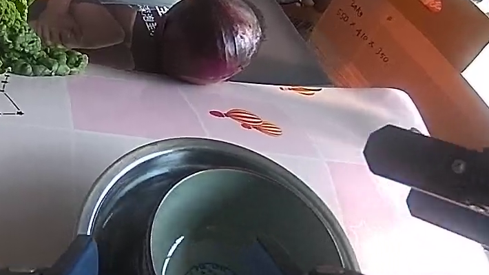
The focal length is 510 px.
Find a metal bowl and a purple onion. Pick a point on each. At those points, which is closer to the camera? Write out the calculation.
Metal bowl: at (120, 205), depth ≈ 25.5 cm
Purple onion: at (209, 36), depth ≈ 43.2 cm
Comparison: 25.5 < 43.2
Closer to the camera: metal bowl
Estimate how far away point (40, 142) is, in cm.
31.3
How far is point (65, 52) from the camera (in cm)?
42.5
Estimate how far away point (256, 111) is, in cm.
42.5
